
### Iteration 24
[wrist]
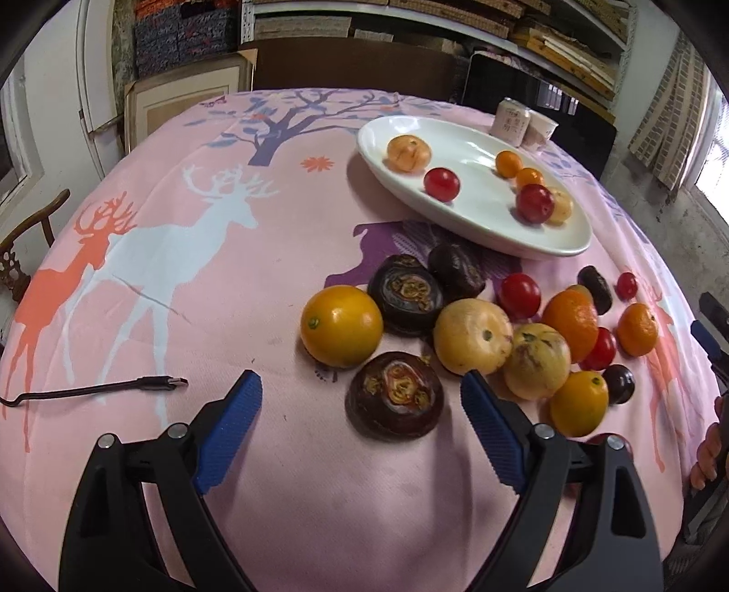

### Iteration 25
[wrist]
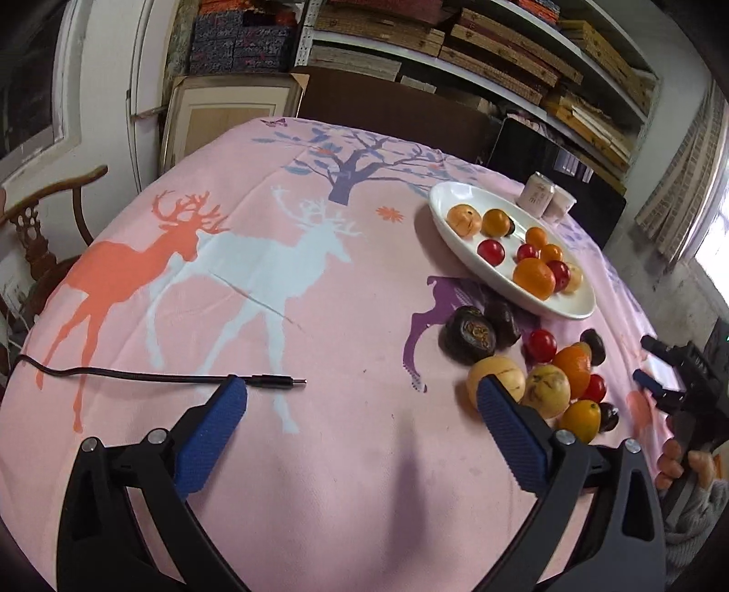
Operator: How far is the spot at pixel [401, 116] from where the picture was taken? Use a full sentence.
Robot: Relative to the camera, the spot at pixel [401, 116] sits at a depth of 39.7 in.
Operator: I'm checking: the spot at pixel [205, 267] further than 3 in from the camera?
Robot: yes
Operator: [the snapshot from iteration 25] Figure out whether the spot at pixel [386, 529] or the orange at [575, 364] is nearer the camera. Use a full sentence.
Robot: Between the orange at [575, 364] and the spot at pixel [386, 529], the one more in the foreground is the spot at pixel [386, 529].
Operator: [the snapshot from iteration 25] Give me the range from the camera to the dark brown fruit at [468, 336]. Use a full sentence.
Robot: The distance from the camera to the dark brown fruit at [468, 336] is 7.4 in.
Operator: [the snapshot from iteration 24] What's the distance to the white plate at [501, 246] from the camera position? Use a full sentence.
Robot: The distance from the camera to the white plate at [501, 246] is 6.8 in.
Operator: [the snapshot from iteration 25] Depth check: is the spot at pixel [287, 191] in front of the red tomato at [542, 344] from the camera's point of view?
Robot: no
